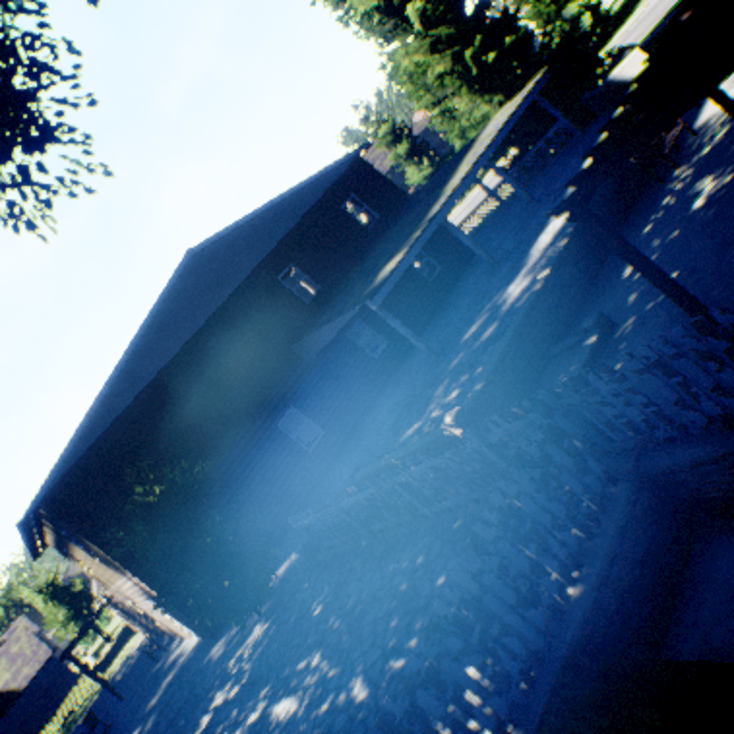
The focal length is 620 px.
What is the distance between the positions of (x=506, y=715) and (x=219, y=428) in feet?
54.7

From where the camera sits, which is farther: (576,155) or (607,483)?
(576,155)

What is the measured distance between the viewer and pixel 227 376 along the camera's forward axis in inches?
867

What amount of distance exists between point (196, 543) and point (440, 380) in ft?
27.2

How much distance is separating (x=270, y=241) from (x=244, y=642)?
15.6 metres

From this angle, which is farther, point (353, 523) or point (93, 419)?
point (93, 419)

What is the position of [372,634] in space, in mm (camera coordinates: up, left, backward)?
(-4276, -66, -9790)

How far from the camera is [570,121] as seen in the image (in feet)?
93.8

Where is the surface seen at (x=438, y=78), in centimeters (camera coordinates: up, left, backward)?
(1320, -306, -3022)

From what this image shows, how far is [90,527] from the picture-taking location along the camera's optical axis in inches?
709

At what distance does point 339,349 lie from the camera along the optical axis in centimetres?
2458

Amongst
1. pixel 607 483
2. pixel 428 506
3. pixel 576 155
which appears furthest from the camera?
pixel 576 155

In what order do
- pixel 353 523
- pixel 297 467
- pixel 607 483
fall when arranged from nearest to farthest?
pixel 607 483 → pixel 353 523 → pixel 297 467

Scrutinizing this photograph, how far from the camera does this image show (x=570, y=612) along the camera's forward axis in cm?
646

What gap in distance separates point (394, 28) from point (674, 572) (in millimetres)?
28276

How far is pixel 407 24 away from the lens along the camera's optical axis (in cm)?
2937

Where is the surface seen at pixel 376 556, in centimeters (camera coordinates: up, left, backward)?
(-375, -15, -1217)

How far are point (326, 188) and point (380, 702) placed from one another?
75.2ft

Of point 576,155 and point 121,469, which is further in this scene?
point 576,155

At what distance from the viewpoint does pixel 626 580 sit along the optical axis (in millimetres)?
6865

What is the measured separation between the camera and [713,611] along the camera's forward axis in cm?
660

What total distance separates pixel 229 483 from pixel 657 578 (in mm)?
15669

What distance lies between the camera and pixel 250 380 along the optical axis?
22.4 metres
